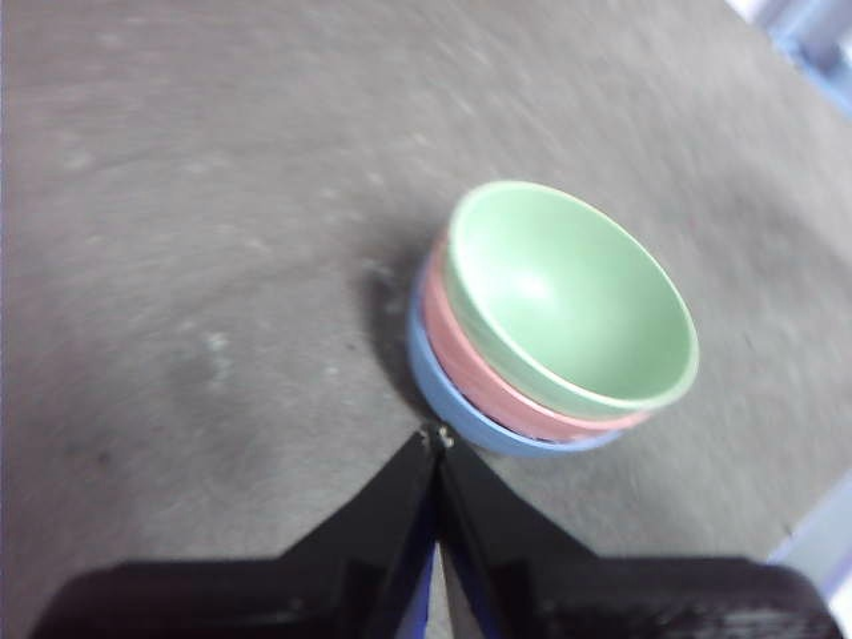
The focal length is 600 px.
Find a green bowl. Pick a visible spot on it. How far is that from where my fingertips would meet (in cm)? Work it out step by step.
Where the fingertips would meet: at (441, 465), depth ~ 12.3 cm
Green bowl: at (563, 302), depth ~ 41.0 cm
Forward = object depth - fingertip depth = 41.0 - 12.3 = 28.7 cm
Right of the fingertips ~ 8.6 cm
Down from the fingertips ~ -4.2 cm
Total distance = sqrt(forward**2 + right**2 + down**2) = sqrt(28.7**2 + 8.6**2 + (-4.2)**2) = 30.3 cm
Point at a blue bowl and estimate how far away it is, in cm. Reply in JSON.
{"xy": [447, 402], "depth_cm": 32.3}
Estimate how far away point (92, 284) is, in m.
0.355
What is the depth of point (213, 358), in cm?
35.4
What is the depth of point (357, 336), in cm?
39.6
